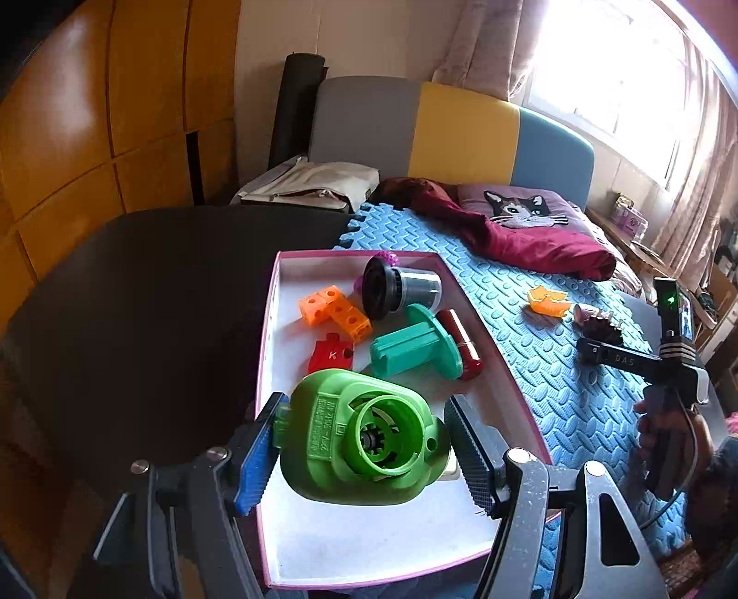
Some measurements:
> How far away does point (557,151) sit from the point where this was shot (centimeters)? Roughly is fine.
74
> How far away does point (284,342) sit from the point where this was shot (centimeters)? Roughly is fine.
24
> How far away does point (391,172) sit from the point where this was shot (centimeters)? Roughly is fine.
91
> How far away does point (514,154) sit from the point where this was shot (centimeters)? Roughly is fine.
79
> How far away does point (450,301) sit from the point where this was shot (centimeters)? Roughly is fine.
29
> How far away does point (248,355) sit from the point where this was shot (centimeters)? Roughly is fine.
24
